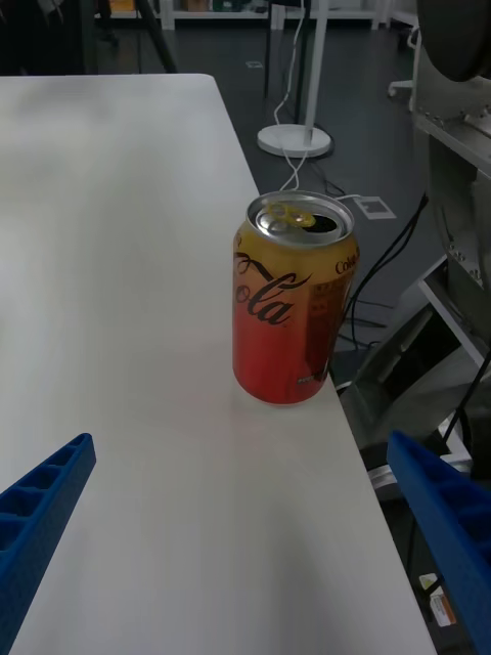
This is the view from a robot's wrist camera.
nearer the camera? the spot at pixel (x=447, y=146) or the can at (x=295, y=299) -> The can at (x=295, y=299).
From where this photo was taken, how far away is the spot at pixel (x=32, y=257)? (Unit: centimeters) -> 38.9 cm.
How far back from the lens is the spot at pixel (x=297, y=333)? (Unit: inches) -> 8.5 in.
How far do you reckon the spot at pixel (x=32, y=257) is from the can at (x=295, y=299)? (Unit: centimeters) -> 30.4 cm.
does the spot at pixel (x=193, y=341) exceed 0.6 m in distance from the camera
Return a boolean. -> False
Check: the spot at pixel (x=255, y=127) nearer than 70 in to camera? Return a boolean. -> False
